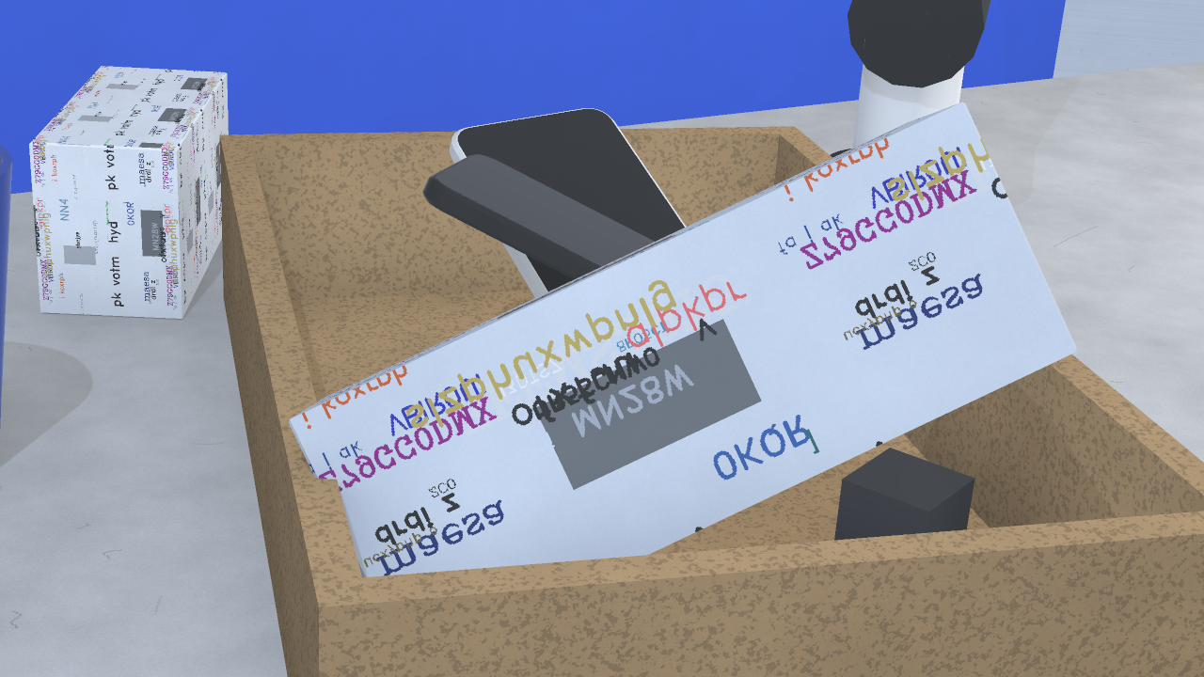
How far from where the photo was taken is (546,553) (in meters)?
0.475

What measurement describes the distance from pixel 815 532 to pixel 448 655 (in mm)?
213

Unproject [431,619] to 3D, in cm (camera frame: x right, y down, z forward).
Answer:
(-4.1, 6.7, 42.2)

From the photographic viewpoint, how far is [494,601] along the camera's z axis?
425 millimetres

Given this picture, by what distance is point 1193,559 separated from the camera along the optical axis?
0.476m

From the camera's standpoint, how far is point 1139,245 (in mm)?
921

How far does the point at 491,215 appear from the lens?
0.593 m

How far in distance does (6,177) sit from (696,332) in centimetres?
25.0

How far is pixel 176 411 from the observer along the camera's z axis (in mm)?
673

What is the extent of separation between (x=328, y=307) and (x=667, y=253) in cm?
32.7

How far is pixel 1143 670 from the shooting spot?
48.8 cm

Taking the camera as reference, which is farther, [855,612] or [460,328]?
[460,328]

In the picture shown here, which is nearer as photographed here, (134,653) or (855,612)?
(855,612)

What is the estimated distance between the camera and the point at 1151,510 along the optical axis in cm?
52.0

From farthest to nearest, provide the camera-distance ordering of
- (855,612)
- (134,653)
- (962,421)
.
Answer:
(962,421) → (134,653) → (855,612)

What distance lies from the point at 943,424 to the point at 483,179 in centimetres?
19.2

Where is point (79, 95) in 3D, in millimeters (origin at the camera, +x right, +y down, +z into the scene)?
(-233, -108, 788)

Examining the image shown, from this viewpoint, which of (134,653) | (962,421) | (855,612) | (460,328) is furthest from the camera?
(460,328)

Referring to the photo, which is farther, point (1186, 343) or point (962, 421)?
point (1186, 343)

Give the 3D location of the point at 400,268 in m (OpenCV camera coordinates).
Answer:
(-0.089, -0.031, 0.781)

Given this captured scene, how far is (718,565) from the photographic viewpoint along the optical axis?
0.442 metres

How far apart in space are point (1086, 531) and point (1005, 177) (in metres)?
0.576

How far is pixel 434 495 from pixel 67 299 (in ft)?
1.098
